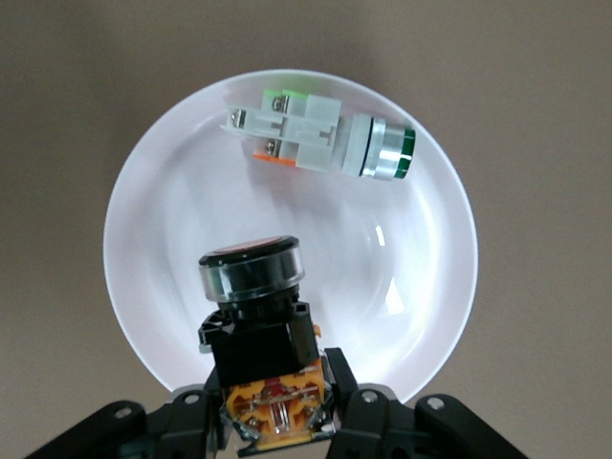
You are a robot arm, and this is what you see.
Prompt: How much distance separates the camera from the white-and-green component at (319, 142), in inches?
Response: 6.0 inches

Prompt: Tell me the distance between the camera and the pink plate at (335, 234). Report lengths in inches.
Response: 7.6 inches

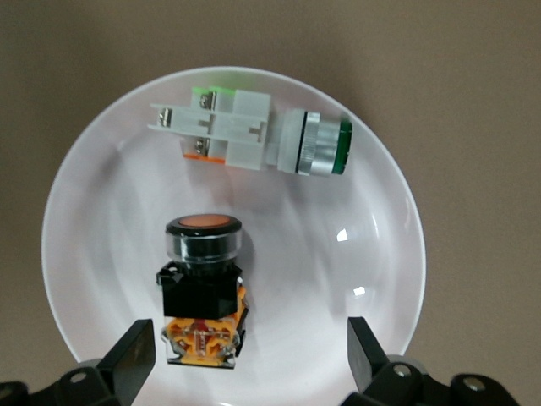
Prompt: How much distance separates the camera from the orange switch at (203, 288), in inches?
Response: 5.7 inches

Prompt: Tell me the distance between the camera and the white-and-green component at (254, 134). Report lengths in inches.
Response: 5.1 inches

